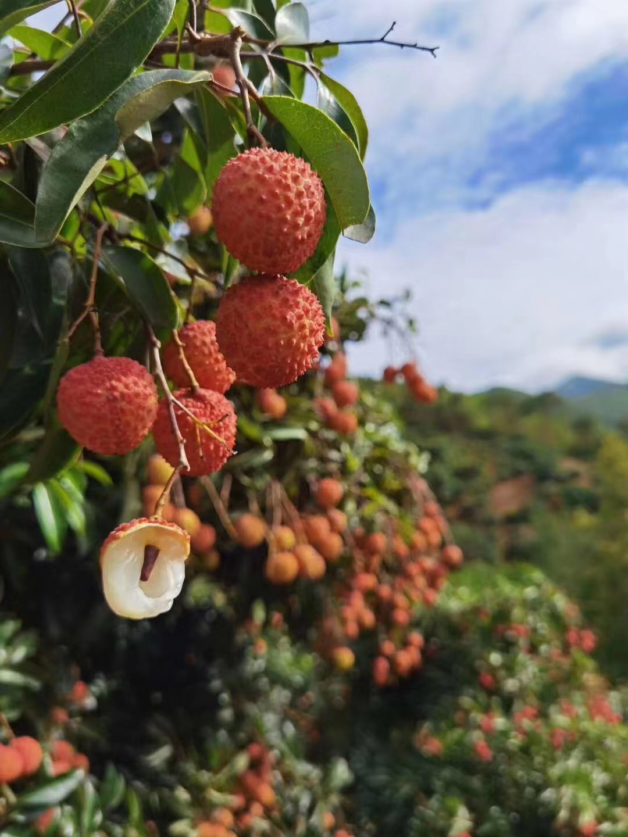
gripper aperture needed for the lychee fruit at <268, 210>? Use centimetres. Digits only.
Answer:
3.1
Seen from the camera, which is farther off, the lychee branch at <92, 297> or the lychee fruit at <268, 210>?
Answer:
lychee branch
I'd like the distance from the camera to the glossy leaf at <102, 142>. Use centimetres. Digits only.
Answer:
29.5
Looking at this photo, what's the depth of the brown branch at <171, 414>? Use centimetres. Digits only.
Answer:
32.2
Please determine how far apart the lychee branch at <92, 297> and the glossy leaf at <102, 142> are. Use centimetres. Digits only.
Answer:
6.3
